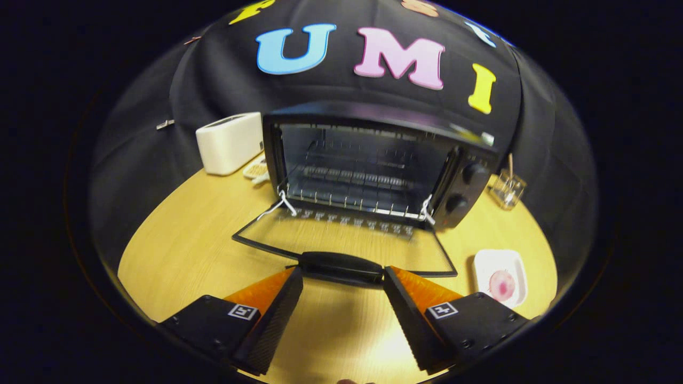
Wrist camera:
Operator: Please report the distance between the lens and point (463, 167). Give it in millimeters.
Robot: 202 mm.
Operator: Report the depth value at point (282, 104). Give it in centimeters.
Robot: 55.2 cm.
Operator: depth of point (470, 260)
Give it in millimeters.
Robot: 235 mm.
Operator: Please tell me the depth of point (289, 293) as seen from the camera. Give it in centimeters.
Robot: 10.1 cm.
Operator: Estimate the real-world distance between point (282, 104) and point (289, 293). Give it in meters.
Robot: 0.704 m.
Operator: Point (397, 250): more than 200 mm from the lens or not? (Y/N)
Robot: Y.
